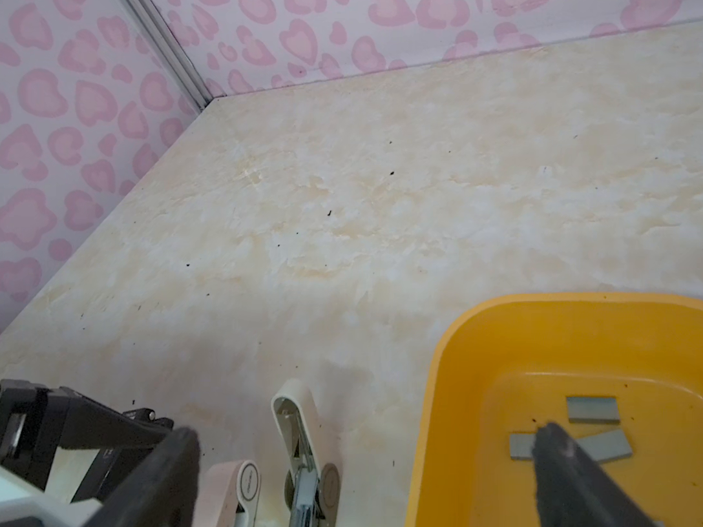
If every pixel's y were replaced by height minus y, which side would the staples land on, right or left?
right
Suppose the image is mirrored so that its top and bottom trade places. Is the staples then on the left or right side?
right
